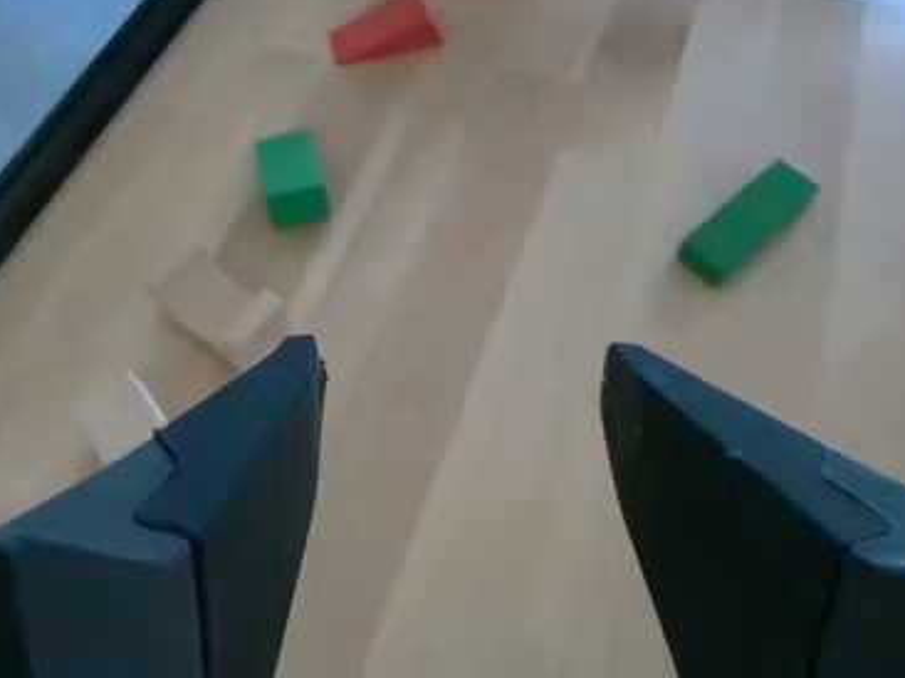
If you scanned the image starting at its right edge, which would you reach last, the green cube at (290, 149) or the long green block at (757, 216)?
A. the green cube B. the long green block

A

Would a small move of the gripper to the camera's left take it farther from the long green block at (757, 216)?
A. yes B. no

A

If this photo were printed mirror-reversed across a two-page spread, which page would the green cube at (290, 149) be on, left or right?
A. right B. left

A

